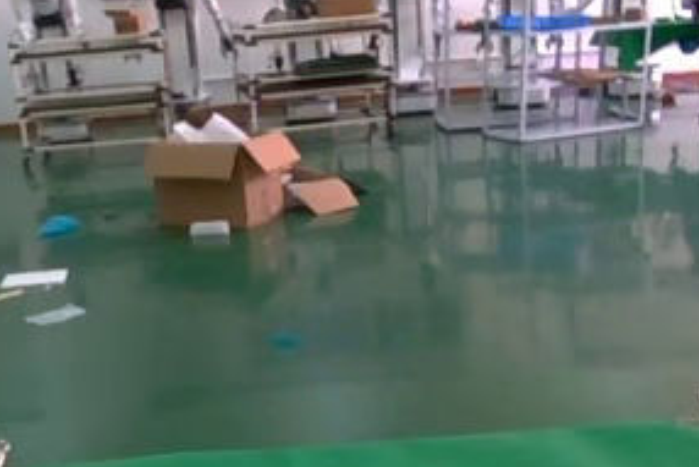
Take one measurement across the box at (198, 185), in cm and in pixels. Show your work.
Real span ≈ 59.9 cm
Edges: (154, 189), (281, 178)
Span in the image = √((281 - 154)² + (189 - 178)²) = 127 px
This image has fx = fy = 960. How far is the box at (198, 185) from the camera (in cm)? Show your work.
Distance = focal length × real span / span in the image = 960 × 59.9 / 127 = 452.8 cm
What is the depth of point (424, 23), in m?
6.800
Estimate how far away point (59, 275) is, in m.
4.290
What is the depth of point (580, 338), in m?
3.195
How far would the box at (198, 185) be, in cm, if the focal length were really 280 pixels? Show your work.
Distance = focal length × real span / span in the image = 280 × 59.9 / 127 = 132.1 cm
